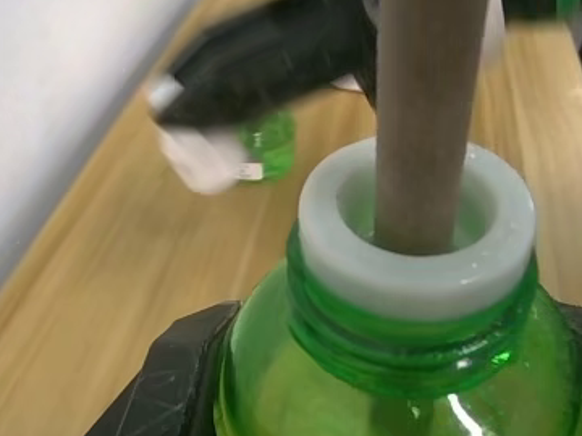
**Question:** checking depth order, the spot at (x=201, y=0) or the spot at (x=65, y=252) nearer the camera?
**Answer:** It looks like the spot at (x=65, y=252) is nearer.

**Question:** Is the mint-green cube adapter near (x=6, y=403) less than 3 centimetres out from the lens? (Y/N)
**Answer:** I can't tell, because I don't see any mint-green cube adapter.

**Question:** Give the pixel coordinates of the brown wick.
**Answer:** (x=432, y=62)

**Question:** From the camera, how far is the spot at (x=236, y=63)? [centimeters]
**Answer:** About 20.5 centimetres from the camera.

